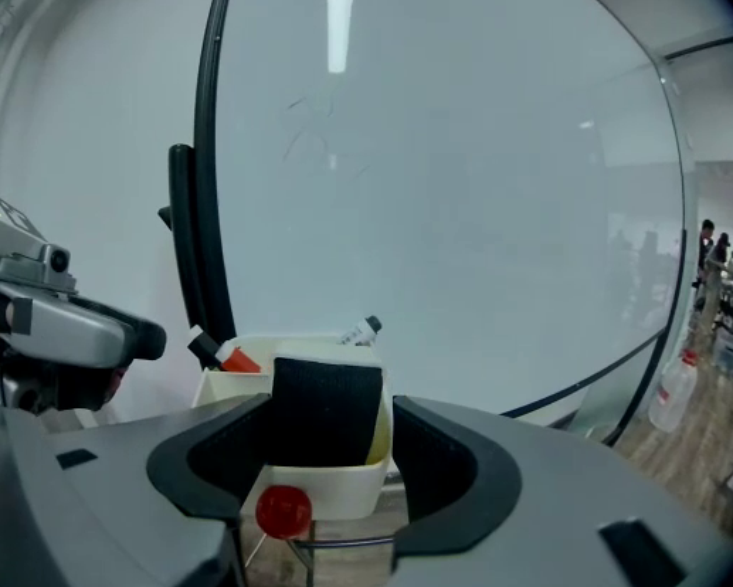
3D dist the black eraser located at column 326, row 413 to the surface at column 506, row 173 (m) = 0.23
